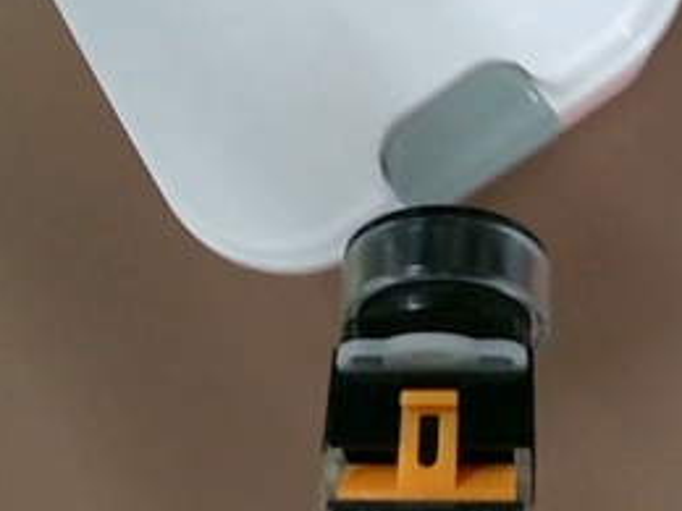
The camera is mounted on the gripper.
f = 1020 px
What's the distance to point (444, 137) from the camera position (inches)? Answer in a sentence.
Point (444, 137) appears at a camera distance of 14.5 inches.
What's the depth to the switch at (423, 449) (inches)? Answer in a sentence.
Relative to the camera, the switch at (423, 449) sits at a depth of 5.7 inches.
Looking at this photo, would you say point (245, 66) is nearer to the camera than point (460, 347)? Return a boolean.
False
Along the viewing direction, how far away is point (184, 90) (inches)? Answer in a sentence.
In this image, the depth of point (184, 90) is roughly 16.5 inches.
